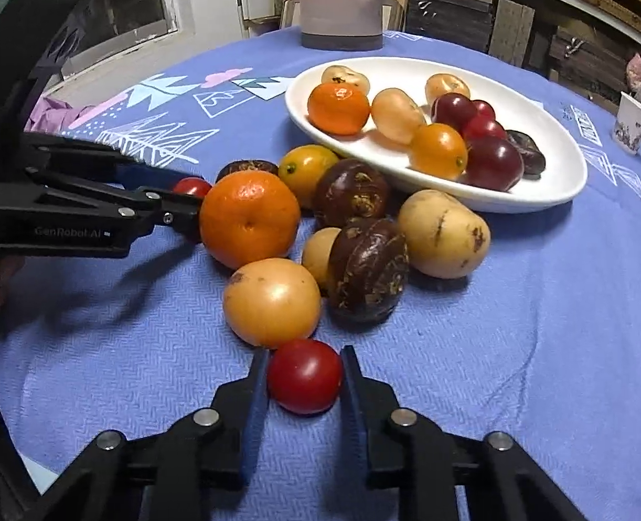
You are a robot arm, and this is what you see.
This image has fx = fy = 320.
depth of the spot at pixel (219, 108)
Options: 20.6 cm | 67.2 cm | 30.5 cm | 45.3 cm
30.5 cm

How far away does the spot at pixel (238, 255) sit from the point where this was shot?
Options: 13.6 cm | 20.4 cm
13.6 cm

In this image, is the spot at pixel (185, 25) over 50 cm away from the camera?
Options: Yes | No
Yes

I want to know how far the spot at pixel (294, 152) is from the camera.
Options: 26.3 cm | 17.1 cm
17.1 cm

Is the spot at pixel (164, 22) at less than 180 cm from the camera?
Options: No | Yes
Yes

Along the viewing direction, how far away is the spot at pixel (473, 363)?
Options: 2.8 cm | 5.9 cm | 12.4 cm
12.4 cm

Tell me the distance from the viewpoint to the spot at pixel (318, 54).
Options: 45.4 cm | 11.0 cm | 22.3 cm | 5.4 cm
45.4 cm

